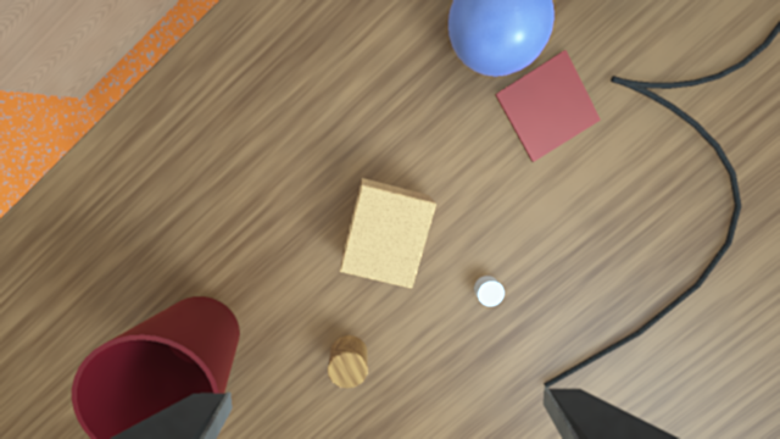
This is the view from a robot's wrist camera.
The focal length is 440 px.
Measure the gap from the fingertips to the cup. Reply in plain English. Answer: That's about 291 millimetres.
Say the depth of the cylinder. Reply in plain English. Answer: It's about 337 millimetres away.
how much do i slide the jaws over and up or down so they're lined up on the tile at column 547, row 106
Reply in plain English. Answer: Just 122 millimetres to the right and 78 millimetres up.
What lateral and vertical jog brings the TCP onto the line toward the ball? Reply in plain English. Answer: 68 millimetres to the right and 118 millimetres up, roughly.
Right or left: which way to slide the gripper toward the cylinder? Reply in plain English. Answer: Looks like left.
